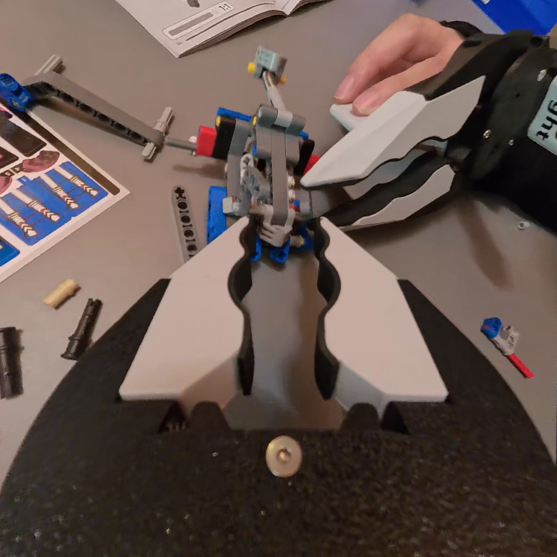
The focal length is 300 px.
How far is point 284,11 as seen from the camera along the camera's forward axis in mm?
247

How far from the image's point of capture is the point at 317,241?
124 millimetres

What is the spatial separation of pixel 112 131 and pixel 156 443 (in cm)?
16.3

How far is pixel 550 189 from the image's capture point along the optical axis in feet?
0.88

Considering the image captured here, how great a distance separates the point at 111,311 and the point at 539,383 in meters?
0.29

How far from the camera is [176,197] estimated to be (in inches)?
5.99

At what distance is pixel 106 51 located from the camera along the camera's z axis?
16.8 cm

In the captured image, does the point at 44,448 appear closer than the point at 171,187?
Yes

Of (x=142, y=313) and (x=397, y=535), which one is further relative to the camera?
(x=142, y=313)

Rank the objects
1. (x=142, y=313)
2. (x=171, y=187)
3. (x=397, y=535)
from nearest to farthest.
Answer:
(x=397, y=535) < (x=142, y=313) < (x=171, y=187)

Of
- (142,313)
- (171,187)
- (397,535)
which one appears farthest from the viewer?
(171,187)

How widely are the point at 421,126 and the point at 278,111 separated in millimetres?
68

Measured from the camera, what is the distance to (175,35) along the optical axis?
0.19 meters

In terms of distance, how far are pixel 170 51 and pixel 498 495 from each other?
0.838 ft

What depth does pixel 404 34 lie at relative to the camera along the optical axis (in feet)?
0.50

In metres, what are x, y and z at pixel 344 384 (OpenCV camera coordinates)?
(0.015, 0.024, 0.072)

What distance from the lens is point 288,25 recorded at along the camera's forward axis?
24.6 cm

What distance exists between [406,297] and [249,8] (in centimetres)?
25.9

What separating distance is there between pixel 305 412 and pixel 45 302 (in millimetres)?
124

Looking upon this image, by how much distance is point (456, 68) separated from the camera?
122mm

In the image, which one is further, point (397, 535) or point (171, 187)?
point (171, 187)

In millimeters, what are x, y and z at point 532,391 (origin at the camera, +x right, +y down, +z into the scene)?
(182, 79, 218)

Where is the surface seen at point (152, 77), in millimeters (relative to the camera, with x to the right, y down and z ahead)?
(-79, -126, 175)
